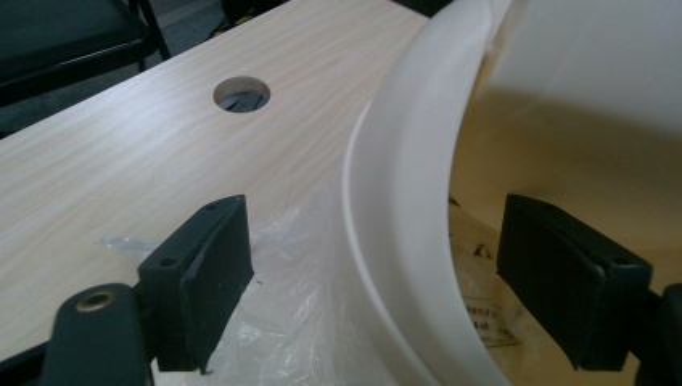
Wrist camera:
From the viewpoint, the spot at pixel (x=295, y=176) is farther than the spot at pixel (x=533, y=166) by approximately 193mm.
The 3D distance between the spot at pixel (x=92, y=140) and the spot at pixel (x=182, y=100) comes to 75mm.
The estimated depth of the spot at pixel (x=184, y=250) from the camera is 70mm.
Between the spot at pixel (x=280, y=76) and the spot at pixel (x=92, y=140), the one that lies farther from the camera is the spot at pixel (x=280, y=76).
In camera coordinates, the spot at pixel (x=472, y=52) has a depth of 65mm.
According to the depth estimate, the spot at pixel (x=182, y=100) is 299mm from the camera.
